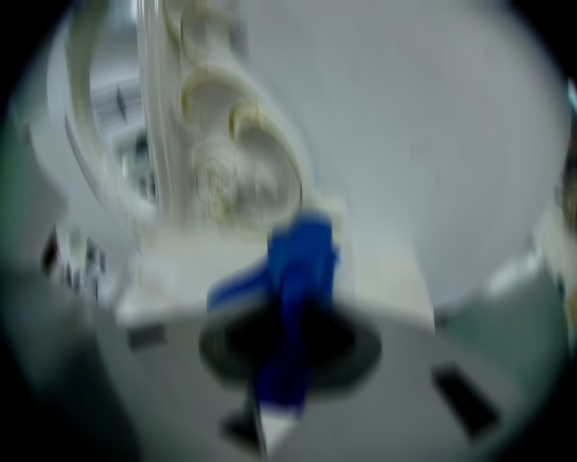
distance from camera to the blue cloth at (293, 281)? Estimated at 9.6 cm.
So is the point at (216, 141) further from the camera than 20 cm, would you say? no
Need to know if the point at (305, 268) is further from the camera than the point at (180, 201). no
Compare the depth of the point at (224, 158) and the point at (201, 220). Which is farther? The point at (201, 220), it's more distant.
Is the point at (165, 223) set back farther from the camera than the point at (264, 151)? yes
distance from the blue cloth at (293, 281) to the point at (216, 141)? Around 14.5 cm.
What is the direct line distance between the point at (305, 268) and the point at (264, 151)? Roughly 10.0 cm.
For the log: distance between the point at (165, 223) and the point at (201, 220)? I get 11.1 cm.
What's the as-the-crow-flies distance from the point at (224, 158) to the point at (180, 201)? Approximately 13.1 cm.
